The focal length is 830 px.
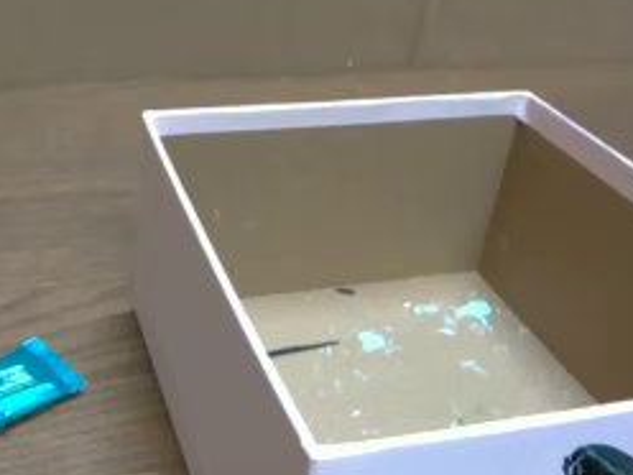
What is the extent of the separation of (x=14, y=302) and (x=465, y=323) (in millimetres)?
215

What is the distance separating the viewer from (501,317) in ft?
1.387

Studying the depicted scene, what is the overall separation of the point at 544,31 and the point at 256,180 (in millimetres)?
446

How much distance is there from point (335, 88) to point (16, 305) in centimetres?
34.7

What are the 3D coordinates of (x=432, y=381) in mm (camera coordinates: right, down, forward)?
(48, 62, 380)

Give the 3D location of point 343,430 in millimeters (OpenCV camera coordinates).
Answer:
(9, 77, 345)

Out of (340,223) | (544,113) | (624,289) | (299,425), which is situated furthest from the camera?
(340,223)

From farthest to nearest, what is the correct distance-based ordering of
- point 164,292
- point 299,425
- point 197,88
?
point 197,88, point 164,292, point 299,425

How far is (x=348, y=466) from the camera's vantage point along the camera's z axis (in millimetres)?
210

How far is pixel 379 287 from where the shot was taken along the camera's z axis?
431 millimetres

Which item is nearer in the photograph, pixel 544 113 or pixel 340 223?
pixel 544 113

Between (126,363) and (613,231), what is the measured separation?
20.4 cm

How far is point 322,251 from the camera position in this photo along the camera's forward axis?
413 mm

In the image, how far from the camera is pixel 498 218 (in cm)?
41.8

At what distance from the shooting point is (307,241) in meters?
0.407

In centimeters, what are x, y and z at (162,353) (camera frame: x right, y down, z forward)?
(-6.4, 4.7, 33.6)

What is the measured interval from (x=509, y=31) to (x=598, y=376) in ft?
1.407

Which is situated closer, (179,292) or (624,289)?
(179,292)

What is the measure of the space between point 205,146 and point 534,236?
151 millimetres

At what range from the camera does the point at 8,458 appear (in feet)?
0.988

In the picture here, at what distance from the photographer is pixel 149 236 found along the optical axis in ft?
1.105

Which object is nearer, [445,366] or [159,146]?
[159,146]

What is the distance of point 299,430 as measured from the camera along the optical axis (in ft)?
0.663
